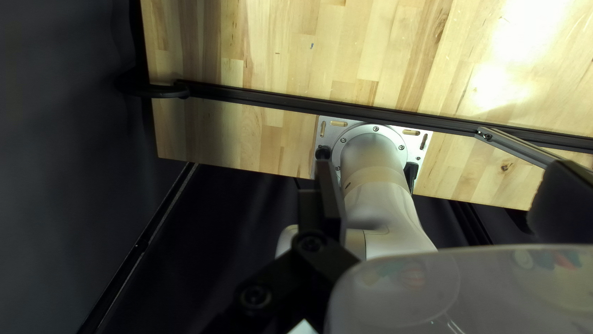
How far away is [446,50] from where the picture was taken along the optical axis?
0.529 metres

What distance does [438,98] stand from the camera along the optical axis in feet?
1.861

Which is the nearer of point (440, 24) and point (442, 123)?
point (440, 24)

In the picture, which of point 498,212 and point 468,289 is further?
point 498,212

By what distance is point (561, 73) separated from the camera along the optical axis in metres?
0.533

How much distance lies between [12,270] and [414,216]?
0.509 m

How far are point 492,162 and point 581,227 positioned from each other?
1.791 feet

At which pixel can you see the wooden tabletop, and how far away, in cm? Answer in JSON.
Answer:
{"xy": [288, 35], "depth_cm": 53.6}

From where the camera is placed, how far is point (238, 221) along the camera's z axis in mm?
867

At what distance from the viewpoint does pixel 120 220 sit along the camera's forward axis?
0.694 metres

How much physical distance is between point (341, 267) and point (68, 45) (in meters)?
0.565

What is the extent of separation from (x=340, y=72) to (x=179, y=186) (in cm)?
54.3

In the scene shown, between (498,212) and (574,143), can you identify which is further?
(498,212)

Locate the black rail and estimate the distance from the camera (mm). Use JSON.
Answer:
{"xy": [267, 98], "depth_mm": 581}

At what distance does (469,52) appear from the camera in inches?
20.81

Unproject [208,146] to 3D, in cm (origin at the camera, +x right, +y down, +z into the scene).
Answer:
(-16.1, -3.8, 64.9)

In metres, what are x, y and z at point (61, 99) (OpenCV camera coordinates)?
(-0.333, -0.095, 0.503)

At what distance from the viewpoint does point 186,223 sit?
0.841 m

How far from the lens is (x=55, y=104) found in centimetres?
49.4
